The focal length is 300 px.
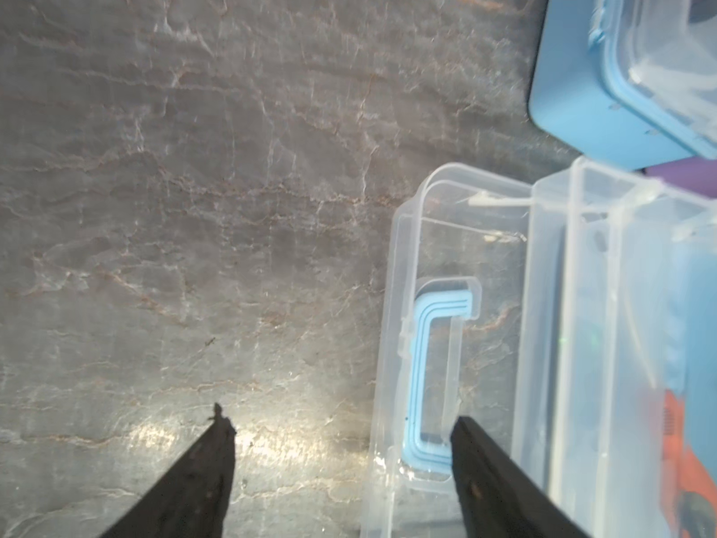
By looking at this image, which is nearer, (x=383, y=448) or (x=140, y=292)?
(x=140, y=292)

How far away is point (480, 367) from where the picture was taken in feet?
0.865

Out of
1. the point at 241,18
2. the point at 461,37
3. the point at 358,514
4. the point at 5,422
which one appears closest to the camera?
the point at 5,422

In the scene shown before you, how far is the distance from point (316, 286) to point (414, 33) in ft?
0.673

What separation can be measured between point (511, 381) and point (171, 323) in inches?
10.74

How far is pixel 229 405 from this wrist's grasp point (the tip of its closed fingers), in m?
0.124

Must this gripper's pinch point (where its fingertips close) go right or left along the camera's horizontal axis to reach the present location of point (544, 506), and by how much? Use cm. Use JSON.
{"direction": "right", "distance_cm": 4.6}

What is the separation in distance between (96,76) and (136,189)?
0.210 feet

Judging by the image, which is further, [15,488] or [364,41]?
[364,41]

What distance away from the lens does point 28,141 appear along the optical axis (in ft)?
0.492

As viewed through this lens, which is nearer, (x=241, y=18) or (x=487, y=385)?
(x=241, y=18)

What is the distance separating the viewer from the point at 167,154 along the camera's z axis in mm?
176

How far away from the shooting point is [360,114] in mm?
225

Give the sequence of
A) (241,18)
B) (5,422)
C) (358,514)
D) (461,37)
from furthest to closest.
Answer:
1. (461,37)
2. (358,514)
3. (241,18)
4. (5,422)

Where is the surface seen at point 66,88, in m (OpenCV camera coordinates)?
(-0.166, -0.096, 0.156)

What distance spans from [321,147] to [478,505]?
200mm

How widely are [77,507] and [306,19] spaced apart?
1.050 ft

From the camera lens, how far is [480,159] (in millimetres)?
267

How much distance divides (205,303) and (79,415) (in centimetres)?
8.7

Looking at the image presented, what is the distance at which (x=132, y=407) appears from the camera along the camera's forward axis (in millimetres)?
168

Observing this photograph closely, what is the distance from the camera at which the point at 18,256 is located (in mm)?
148

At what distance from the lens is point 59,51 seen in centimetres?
15.5

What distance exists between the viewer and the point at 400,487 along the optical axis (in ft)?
0.768

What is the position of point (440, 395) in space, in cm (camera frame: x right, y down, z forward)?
(6.5, 9.4, 24.8)

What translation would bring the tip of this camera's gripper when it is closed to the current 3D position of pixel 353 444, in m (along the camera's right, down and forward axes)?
(0.003, 0.069, 0.124)

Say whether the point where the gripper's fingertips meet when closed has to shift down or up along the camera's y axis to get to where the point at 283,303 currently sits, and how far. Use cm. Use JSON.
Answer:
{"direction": "up", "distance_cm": 2.7}

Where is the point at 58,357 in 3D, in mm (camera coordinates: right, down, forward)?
(-167, 46, 155)
